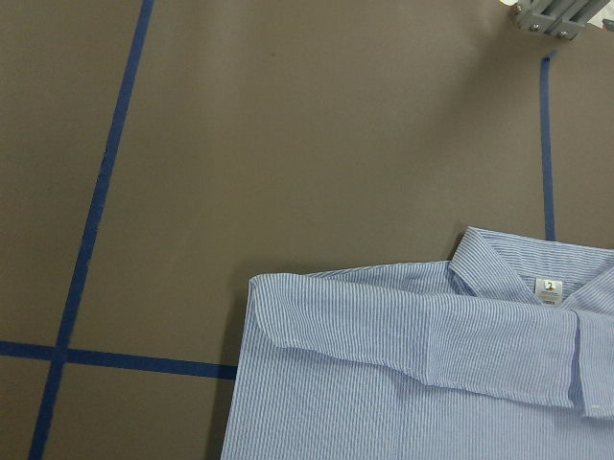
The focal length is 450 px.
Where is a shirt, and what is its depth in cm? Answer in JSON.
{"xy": [436, 359], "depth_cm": 35.2}
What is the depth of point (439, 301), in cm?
35.1
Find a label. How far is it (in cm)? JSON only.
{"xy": [549, 289], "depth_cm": 39.4}
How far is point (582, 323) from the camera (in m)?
0.389
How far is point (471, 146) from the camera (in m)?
0.420
